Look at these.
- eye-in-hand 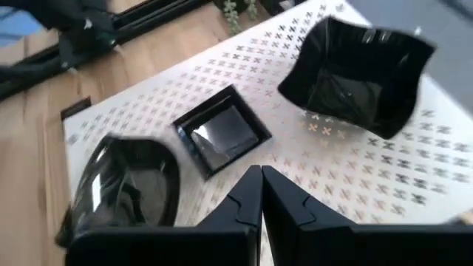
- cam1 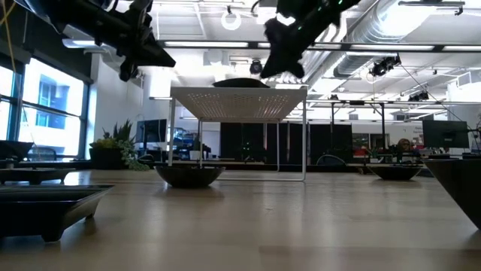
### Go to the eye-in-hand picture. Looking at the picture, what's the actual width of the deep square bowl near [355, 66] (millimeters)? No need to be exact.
85 millimeters

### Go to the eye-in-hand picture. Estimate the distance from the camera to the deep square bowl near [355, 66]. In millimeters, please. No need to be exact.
197 millimeters

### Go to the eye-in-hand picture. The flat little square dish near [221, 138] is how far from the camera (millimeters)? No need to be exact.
196 millimeters

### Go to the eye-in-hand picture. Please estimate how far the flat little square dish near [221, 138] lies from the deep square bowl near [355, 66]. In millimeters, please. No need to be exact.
126 millimeters

